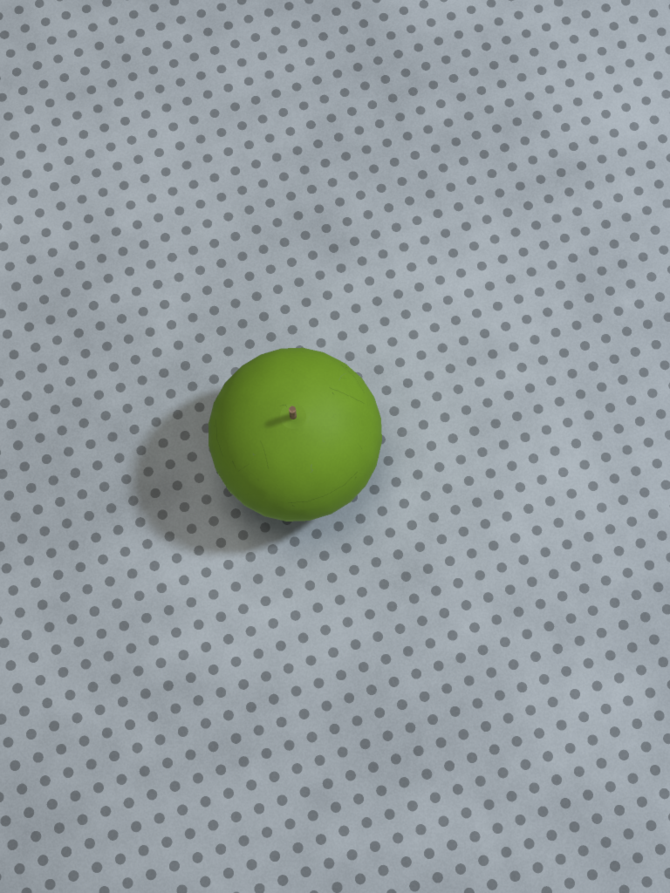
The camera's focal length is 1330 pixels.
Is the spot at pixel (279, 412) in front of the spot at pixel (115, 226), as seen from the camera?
yes
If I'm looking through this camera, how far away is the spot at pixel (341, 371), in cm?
around 49.4 centimeters
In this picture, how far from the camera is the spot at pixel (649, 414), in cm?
around 54.2 centimeters
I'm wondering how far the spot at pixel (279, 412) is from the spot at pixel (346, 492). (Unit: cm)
around 4.0 centimeters
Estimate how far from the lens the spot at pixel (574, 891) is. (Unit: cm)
around 50.4 centimeters
